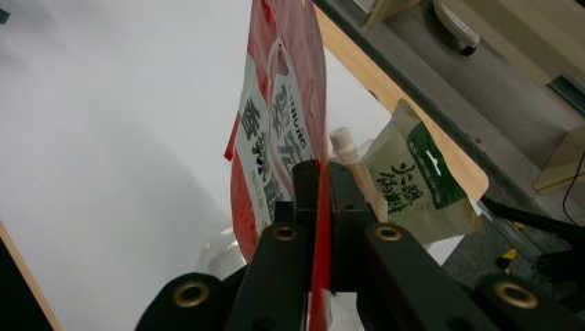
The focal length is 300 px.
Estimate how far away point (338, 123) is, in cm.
45.7
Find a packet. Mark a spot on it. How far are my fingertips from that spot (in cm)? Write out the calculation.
Where the fingertips would meet: at (315, 182), depth ≈ 11.2 cm
Packet: at (429, 206), depth ≈ 28.8 cm
Ahead = object depth − fingertip depth = 28.8 − 11.2 = 17.6 cm
Right of the fingertips ≈ 12.4 cm
Down from the fingertips ≈ 3.3 cm
Total distance = √(ahead² + right² + down²) = √(17.6² + 12.4² + 3.3²) = 21.8 cm
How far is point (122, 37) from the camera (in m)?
0.427
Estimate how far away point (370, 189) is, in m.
0.223
